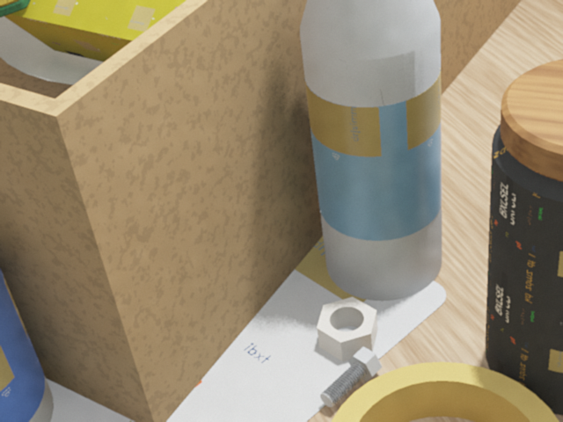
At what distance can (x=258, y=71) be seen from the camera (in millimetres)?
410

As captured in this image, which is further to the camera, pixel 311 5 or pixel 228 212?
pixel 228 212

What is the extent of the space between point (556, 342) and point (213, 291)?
0.152 m

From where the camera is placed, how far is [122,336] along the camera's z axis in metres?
0.381

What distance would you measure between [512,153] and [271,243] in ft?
0.516

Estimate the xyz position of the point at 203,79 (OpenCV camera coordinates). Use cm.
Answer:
(-3.1, -5.3, 37.7)

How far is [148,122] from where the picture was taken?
0.354 m

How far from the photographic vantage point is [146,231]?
372mm

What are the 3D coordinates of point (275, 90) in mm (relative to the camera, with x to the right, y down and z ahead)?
(-3, -55, 427)

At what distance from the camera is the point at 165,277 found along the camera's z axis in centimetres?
39.2

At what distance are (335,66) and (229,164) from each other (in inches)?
2.54

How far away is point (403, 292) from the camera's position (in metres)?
0.463

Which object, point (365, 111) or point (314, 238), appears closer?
point (365, 111)

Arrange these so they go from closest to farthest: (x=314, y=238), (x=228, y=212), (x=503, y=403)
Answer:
(x=503, y=403)
(x=228, y=212)
(x=314, y=238)

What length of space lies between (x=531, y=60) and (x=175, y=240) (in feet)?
1.091

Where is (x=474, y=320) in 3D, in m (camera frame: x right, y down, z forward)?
(0.093, 0.053, 0.450)

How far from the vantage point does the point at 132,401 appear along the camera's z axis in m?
0.414

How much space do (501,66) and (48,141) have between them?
380mm

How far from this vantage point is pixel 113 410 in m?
0.431

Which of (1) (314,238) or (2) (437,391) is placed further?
(1) (314,238)

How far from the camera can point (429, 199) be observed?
43.7 centimetres

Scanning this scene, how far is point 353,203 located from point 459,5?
8.48 inches

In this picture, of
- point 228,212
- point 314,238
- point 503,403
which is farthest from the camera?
point 314,238
